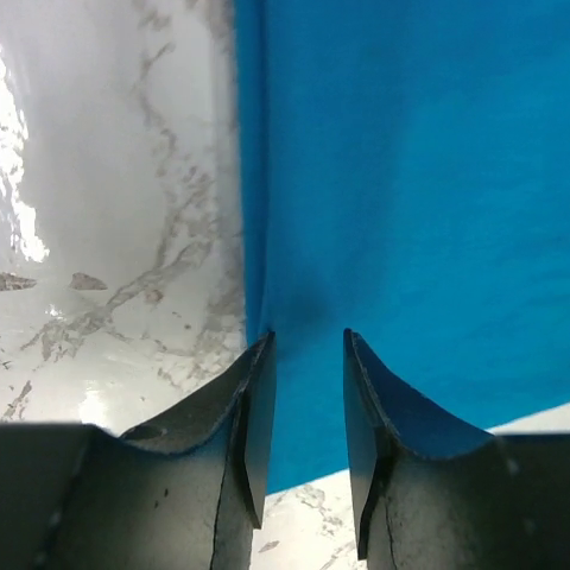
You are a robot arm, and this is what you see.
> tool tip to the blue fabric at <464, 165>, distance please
8 cm.
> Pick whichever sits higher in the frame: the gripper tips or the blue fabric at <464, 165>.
The blue fabric at <464, 165>.
